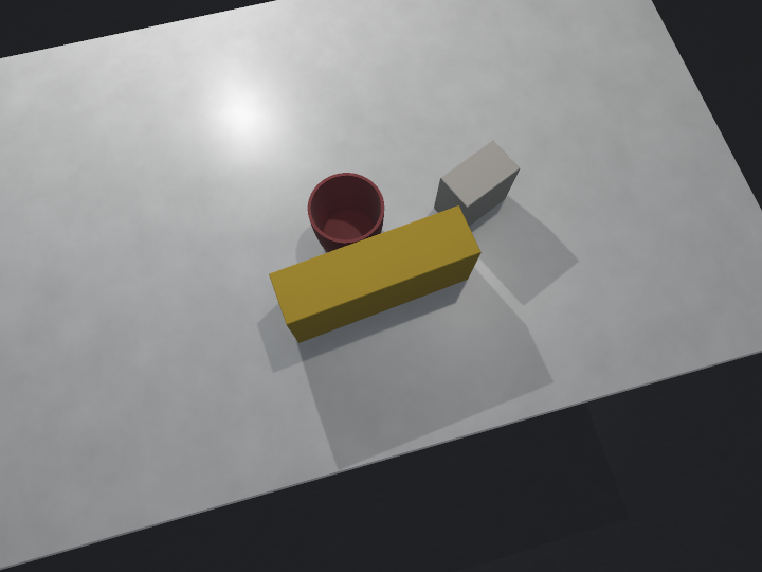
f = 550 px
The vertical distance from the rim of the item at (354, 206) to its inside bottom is 8 cm.
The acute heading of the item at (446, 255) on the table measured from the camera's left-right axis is 21 degrees.
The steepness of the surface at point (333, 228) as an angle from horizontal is 0 degrees.
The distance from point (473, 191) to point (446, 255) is 9 cm.
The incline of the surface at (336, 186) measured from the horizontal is 88 degrees.
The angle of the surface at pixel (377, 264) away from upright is 90 degrees.
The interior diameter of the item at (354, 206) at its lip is 8 cm.
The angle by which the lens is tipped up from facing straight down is 17 degrees.
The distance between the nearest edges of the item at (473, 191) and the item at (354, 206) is 7 cm.
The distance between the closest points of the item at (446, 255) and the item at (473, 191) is 1 cm.
